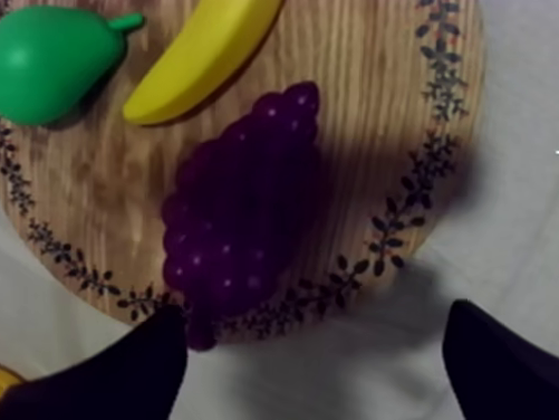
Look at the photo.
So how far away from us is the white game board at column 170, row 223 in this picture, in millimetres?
Not visible.
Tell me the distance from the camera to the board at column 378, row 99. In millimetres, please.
213
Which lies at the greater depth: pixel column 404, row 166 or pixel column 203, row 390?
pixel column 203, row 390
